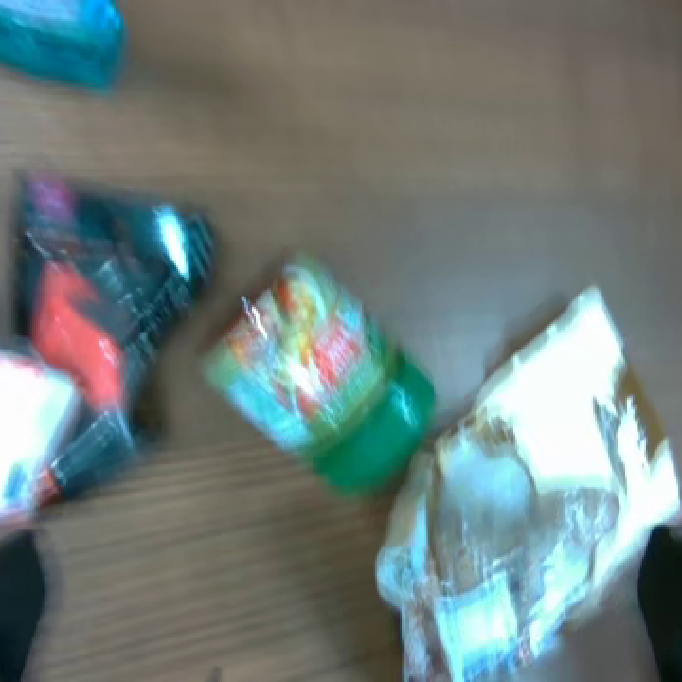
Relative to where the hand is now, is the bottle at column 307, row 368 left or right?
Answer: Left.
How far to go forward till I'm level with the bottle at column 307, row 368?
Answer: About 0.138 meters.
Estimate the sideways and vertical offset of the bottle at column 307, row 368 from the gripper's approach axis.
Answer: 0.013 meters left; 0.041 meters down.
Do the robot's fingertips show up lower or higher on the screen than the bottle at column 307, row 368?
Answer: Lower.
